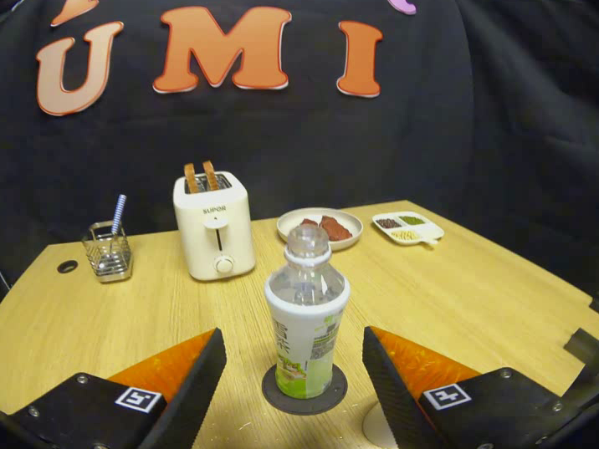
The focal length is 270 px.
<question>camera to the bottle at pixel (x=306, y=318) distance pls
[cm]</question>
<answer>~16 centimetres.</answer>
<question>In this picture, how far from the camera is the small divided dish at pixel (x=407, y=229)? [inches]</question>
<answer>~24 inches.</answer>
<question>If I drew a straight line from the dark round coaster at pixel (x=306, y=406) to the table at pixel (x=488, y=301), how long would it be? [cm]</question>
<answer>~36 centimetres.</answer>
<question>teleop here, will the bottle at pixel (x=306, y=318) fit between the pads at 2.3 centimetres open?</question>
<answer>No.</answer>
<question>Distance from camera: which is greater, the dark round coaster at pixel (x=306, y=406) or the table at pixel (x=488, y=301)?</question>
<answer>The table.</answer>
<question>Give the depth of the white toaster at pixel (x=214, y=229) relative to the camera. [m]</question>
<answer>~0.40 metres.</answer>
